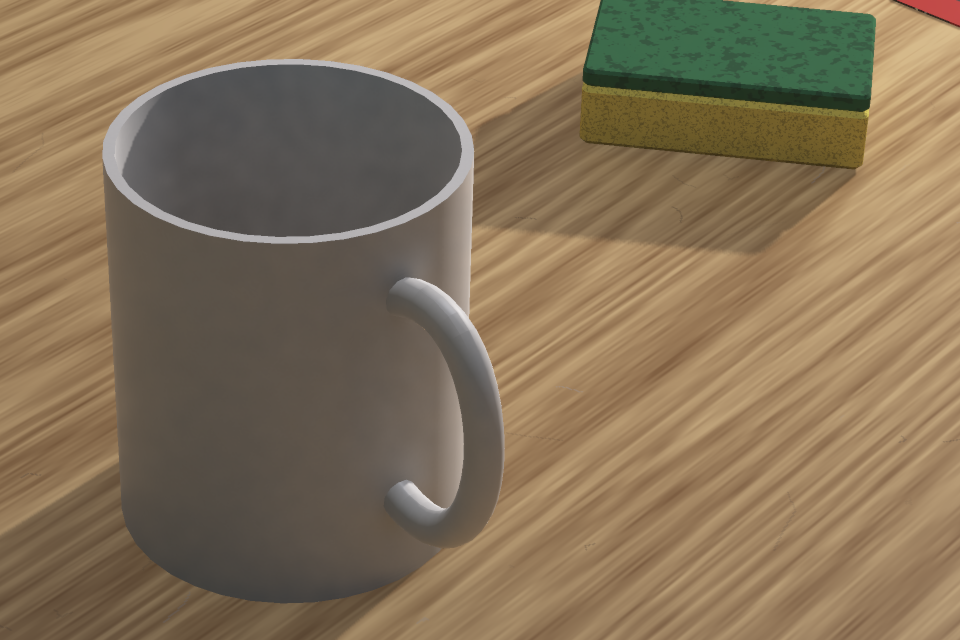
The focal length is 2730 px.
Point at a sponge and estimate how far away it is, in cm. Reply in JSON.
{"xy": [730, 80], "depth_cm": 87.9}
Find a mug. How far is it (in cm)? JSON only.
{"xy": [300, 340], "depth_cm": 65.3}
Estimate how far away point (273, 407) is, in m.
0.663
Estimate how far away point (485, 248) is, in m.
0.843
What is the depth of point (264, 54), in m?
0.945
